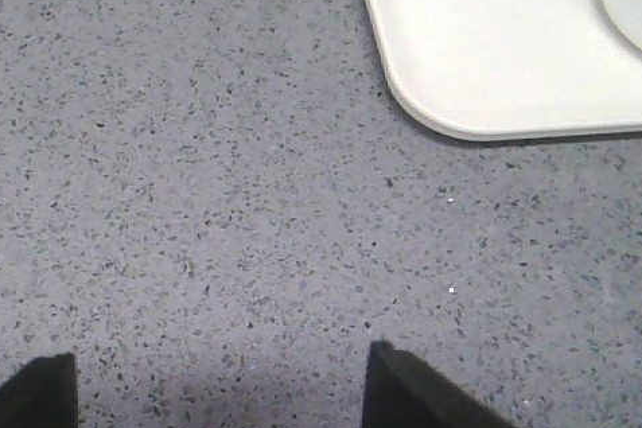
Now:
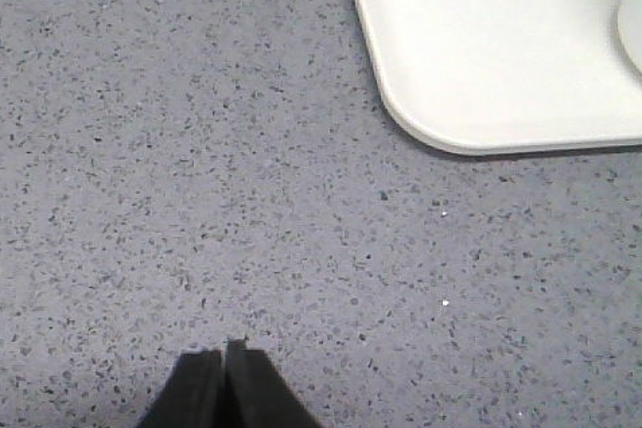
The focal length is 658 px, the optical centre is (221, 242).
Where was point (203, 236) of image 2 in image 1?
[207, 222]
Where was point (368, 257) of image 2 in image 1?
[373, 244]
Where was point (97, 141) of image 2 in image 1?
[100, 127]
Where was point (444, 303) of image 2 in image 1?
[450, 290]
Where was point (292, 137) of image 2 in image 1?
[297, 123]
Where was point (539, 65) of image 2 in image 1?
[547, 50]
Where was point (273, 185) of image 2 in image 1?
[278, 171]
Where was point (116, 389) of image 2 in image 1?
[119, 376]
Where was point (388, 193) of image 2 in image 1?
[393, 179]
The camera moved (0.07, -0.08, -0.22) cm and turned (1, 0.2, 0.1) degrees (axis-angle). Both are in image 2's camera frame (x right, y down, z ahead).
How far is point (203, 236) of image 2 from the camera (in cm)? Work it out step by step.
Match in image 1: (207, 222)
Lens distortion: small
Corrected for the turn = (207, 222) rotated by (-1, -0.2, -0.1) degrees = (205, 234)
Disparity in x = 205 - 203 = 2 px, too small to triangulate
Depth ≈ 24.4 cm
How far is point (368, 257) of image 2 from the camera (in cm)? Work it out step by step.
Match in image 1: (373, 244)
Lens distortion: small
Corrected for the turn = (373, 244) rotated by (-1, -0.2, -0.1) degrees = (371, 255)
Disparity in x = 371 - 368 = 3 px, too small to triangulate
Depth ≈ 24.4 cm
